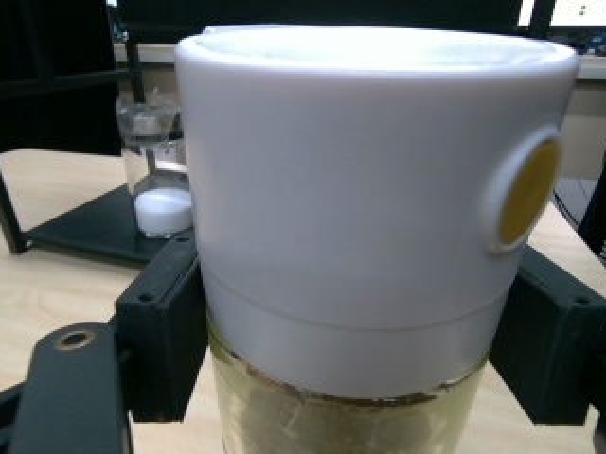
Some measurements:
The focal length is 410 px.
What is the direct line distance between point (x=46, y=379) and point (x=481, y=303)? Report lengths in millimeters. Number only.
56
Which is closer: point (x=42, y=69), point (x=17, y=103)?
point (x=42, y=69)
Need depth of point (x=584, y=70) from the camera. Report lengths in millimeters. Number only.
1362
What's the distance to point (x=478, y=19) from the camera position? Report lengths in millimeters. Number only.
350
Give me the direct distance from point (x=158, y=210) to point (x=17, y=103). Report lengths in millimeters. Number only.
1078
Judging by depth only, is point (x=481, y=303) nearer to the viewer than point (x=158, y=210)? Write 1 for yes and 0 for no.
1
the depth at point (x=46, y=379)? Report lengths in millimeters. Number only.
51
